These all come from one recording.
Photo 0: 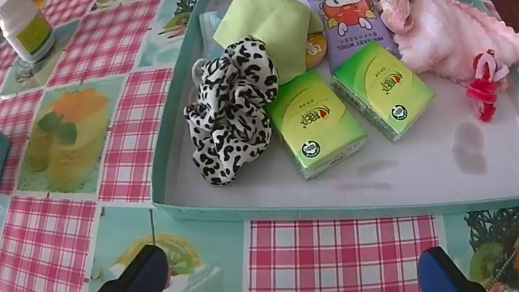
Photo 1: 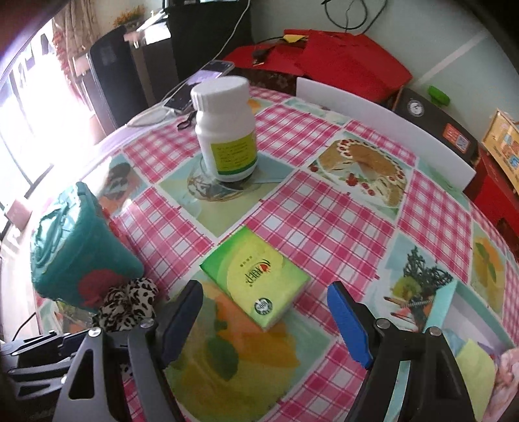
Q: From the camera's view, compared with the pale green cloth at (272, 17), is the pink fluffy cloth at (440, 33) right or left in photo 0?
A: right
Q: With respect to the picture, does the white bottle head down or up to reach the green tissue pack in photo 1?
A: down
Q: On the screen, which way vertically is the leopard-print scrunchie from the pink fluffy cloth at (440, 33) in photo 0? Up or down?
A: down
